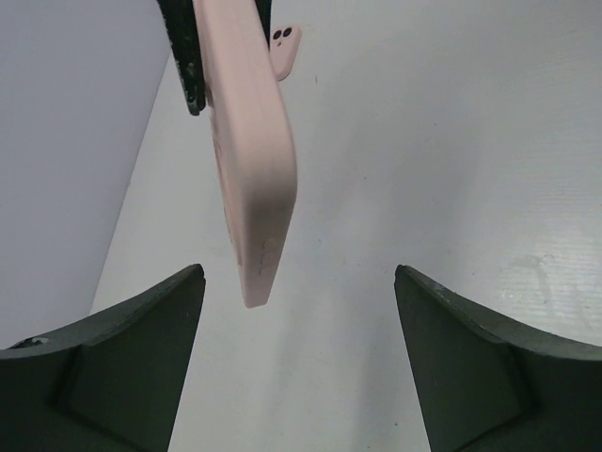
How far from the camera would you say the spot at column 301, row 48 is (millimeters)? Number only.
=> 475
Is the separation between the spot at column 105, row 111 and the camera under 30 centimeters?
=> No
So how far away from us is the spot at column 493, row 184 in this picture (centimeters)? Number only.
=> 29.5
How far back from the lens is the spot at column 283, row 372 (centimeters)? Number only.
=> 34.5
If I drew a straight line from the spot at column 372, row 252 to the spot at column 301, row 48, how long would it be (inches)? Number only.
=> 11.8
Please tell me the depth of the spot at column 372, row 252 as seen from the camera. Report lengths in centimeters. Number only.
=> 33.3
